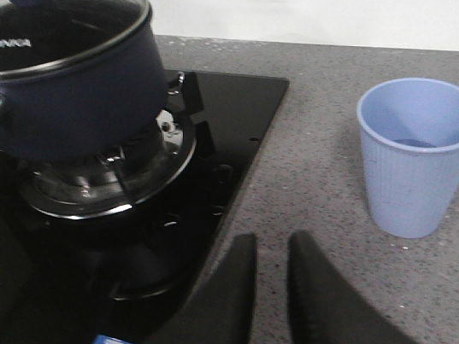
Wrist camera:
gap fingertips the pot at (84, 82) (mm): 245
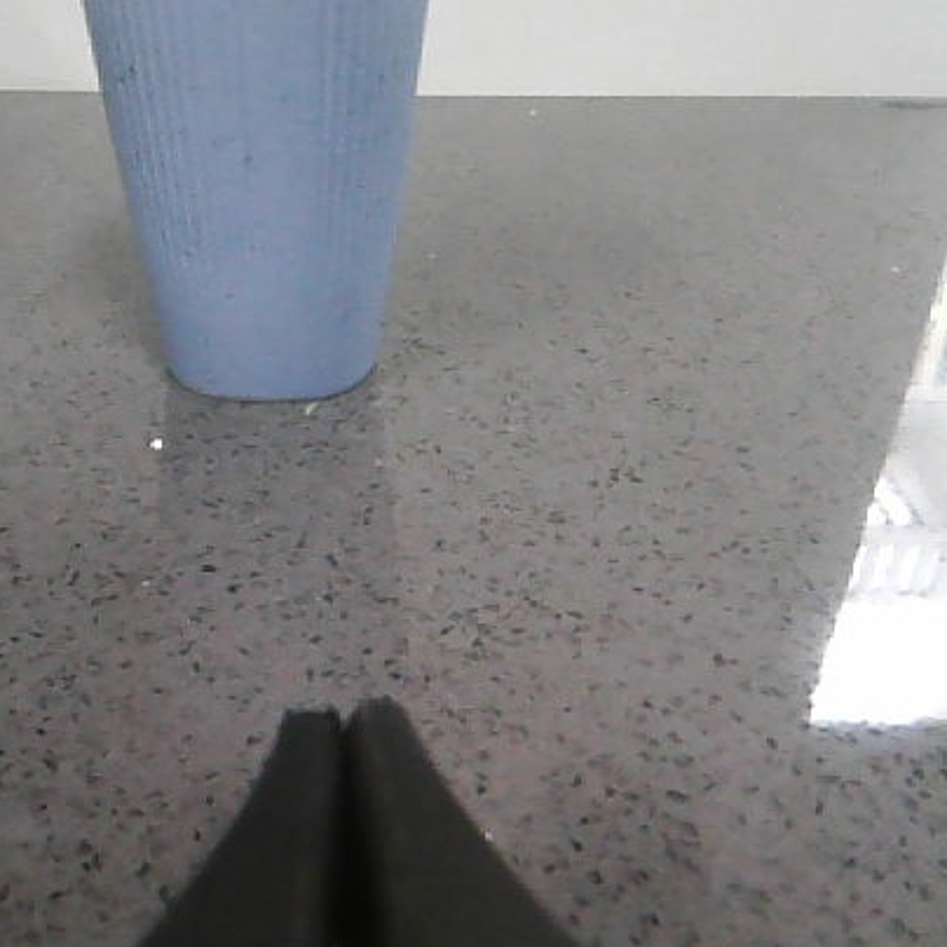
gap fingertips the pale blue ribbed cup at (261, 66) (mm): 166
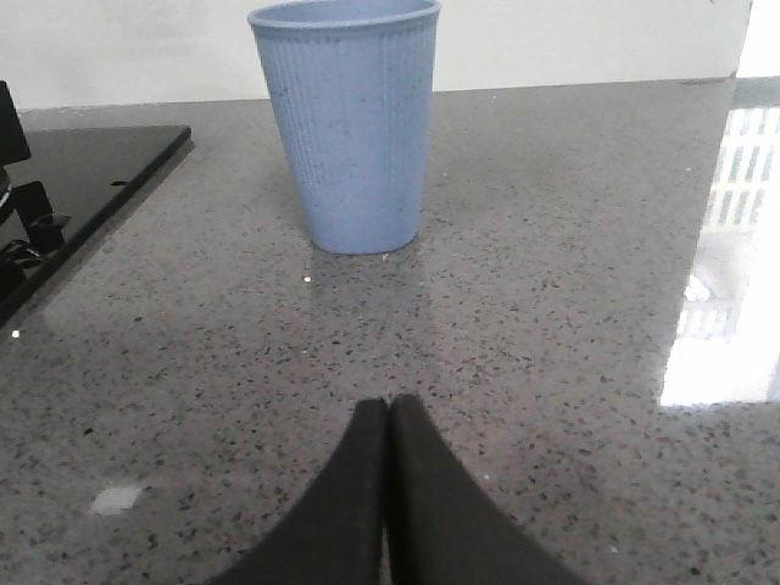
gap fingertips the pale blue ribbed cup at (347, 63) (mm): 165
